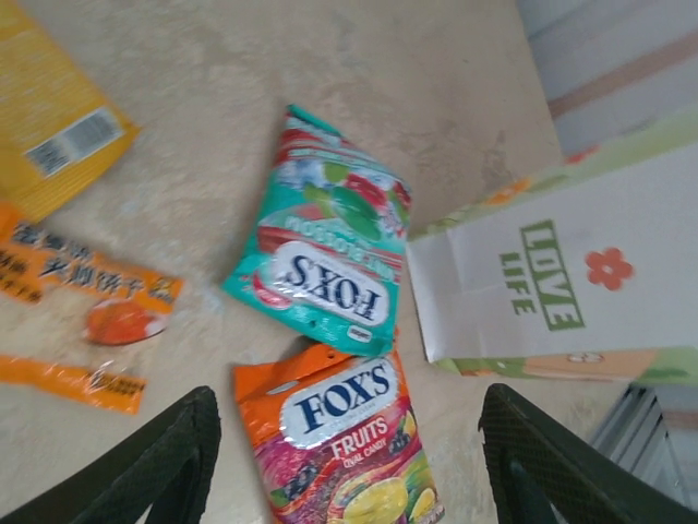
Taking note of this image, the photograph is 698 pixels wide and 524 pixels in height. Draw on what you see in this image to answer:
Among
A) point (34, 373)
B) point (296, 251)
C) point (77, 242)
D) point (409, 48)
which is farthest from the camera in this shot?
point (409, 48)

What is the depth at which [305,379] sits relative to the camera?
0.912ft

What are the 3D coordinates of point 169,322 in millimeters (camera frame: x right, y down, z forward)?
(-102, 37, 248)

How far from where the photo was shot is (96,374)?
208 mm

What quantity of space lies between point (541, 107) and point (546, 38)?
0.142 m

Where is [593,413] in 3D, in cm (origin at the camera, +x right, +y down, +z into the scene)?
(31.9, 19.7, 53.9)

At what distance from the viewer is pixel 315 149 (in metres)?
0.303

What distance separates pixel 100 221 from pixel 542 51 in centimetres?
70.0

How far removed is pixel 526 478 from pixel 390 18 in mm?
454

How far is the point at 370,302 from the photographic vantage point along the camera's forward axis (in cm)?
30.0

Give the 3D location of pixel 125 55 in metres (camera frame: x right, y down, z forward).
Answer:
(-0.136, -0.126, 0.261)

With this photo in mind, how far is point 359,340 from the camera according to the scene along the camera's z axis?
30.6 cm

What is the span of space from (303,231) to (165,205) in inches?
3.39

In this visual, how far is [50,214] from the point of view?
22.1 cm

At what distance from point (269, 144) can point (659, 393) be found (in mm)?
723

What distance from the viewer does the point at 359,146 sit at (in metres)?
0.370

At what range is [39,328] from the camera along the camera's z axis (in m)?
0.195

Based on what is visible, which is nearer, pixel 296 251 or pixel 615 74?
pixel 296 251

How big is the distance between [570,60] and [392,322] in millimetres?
572

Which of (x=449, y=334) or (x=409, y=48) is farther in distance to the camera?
(x=409, y=48)

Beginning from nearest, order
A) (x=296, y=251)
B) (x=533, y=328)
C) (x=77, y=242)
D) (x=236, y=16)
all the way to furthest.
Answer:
(x=77, y=242) < (x=296, y=251) < (x=533, y=328) < (x=236, y=16)

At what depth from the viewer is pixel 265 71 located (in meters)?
0.323

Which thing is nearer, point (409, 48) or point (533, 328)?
point (533, 328)
